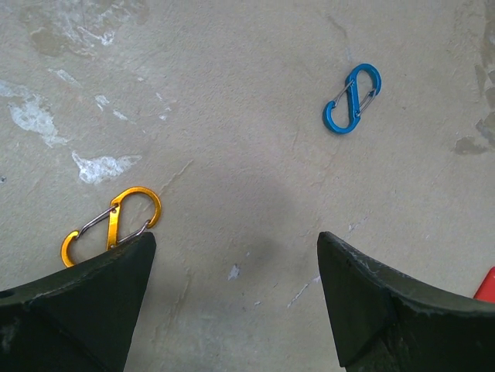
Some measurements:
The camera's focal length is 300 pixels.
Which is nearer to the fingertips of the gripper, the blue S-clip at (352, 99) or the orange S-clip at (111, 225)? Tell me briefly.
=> Closer one's the orange S-clip.
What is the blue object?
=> It is an S-shaped double carabiner clip with wire gates.
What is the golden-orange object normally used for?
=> It is used to clip things together, such as keys or small gear.
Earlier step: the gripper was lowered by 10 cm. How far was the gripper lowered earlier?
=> 10 cm.
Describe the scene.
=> Two S-shaped clips, one blue and one golden orange, lie on a worn, stained grey surface. Two dark gripper fingers reach in from the bottom, and part of a red object shows at the right edge.
